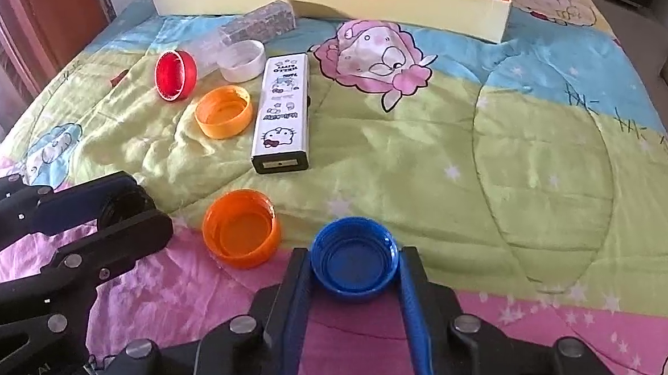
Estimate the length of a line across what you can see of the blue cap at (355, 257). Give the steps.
Physical span ≈ 3.1 cm
Endpoints: (320, 231), (388, 283)
Apparent span = sqrt((388 - 320)^2 + (283 - 231)^2) = 86 px
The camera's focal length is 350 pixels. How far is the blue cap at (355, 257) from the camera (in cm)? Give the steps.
Distance = focal length * physical span / apparent span = 350 * 3.1 / 86 = 12.6 cm
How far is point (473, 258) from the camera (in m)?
0.127
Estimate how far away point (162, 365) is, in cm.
6.5
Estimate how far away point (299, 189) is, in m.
0.149
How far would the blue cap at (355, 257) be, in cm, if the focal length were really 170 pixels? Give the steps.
Distance = focal length * physical span / apparent span = 170 * 3.1 / 86 = 6.1 cm
